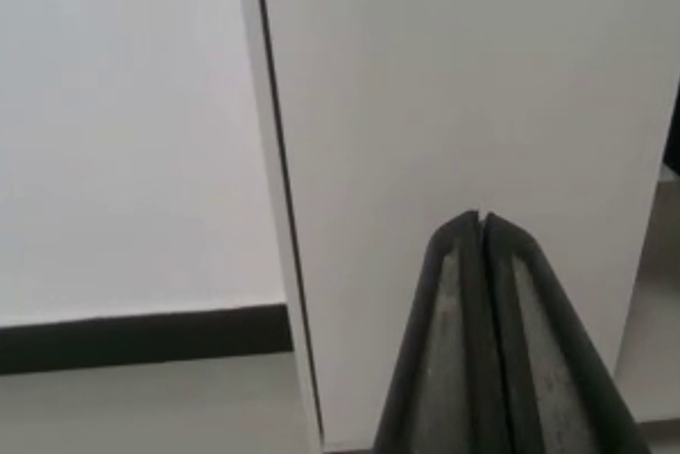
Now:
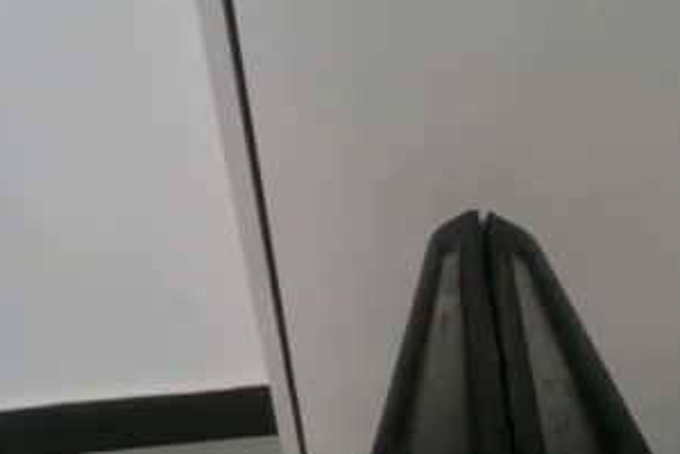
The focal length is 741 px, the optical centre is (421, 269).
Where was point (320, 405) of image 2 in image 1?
[326, 255]
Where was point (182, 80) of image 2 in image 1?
[208, 26]
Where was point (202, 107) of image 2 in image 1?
[224, 50]
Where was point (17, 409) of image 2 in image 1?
[56, 322]
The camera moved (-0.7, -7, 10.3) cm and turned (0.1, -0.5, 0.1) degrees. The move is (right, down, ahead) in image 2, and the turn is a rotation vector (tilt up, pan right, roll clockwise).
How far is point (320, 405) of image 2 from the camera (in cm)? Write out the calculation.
In image 1: (326, 255)
Lens distortion: small
With the camera's turn undone = (326, 255) rotated by (-0.1, 0.5, -0.1) degrees = (333, 256)
Parallax in y = 256 − 405 = -149 px
Pixels from centre = 256 − 269 = -13 px
Depth = (focal length × move down − pixels from centre × move ahead) / parallax = (741 × (-7) − (-13) × 10.3) / (-149) = (-5187 − (-133.9)) / (-149) = -5053.1 / (-149) = 33.9 cm
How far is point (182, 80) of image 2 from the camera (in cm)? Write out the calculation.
In image 1: (208, 26)
Lens distortion: small
With the camera's turn undone = (208, 26) rotated by (-0.1, 0.5, -0.1) degrees = (215, 28)
Parallax in y = 28 − 80 = -52 px
Pixels from centre = 28 − 269 = -241 px
Depth = (focal length × move down − pixels from centre × move ahead) / parallax = (741 × (-7) − (-241) × 10.3) / (-52) = (-5187 − (-2482.3)) / (-52) = -2704.7 / (-52) = 52.0 cm
